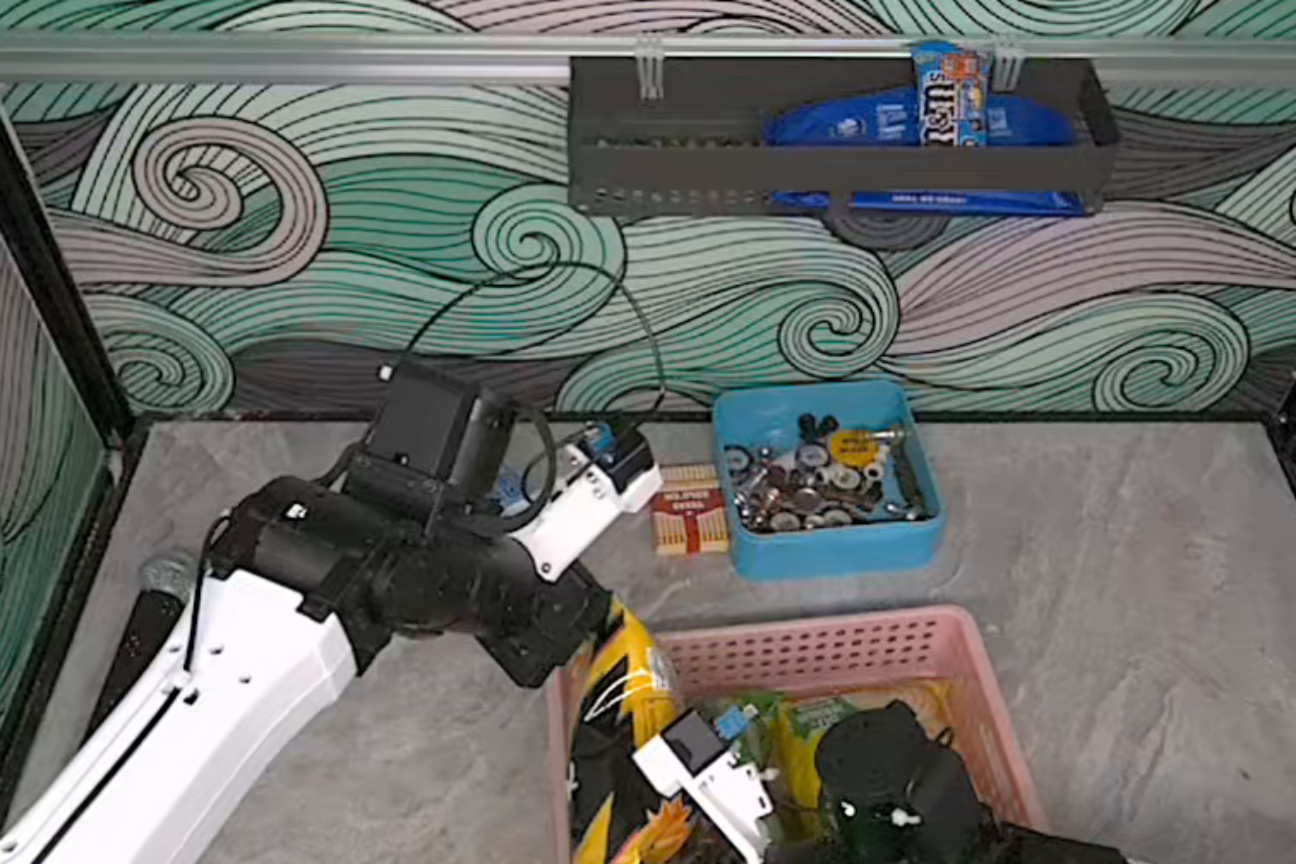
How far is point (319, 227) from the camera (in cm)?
112.0
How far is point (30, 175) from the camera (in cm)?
106.2
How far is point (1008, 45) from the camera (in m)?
0.960
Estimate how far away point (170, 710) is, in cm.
47.9
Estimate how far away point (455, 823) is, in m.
0.962
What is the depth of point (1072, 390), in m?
1.254
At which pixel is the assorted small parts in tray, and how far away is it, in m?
(830, 479), 1.174 m
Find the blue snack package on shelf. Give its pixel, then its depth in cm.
(950, 103), 91.5 cm
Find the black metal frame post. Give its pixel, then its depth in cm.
(23, 187), 106.2 cm
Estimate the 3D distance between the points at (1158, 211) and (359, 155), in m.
0.699
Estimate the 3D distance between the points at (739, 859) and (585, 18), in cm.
66.1
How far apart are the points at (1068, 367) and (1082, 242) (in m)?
0.150
